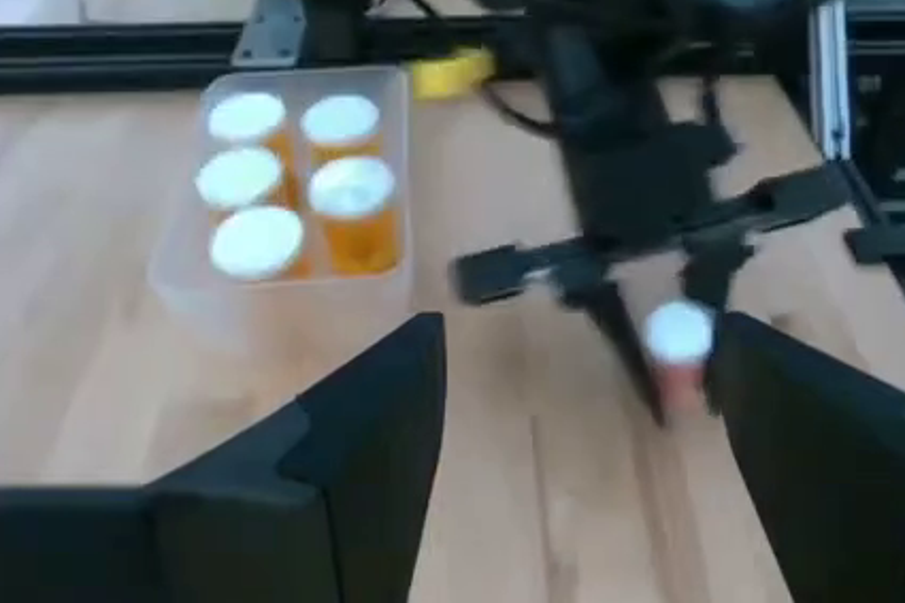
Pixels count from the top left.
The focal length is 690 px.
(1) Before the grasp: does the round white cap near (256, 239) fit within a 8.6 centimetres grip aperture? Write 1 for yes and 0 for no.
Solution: 1
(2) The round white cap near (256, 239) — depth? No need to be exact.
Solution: 34 centimetres.
